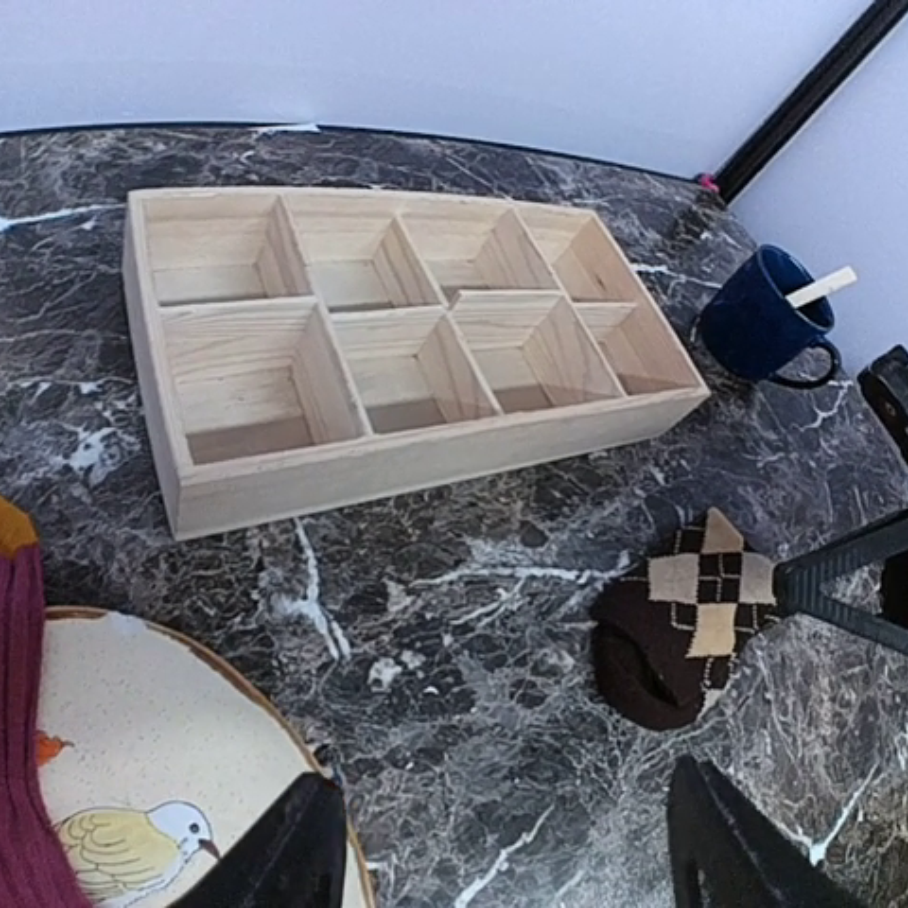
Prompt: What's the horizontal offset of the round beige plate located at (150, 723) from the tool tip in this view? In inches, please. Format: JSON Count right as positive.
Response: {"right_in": -4.9}

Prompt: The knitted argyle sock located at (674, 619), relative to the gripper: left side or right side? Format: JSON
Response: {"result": "right"}

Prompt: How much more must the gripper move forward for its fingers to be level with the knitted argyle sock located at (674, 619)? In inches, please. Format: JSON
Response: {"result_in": 8.0}

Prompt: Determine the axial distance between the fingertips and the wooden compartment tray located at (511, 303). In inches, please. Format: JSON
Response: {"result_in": 11.5}

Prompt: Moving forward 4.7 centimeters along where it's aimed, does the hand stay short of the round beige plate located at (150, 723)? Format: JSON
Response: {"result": true}

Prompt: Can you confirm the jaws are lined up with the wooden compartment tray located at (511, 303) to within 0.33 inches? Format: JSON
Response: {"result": false}

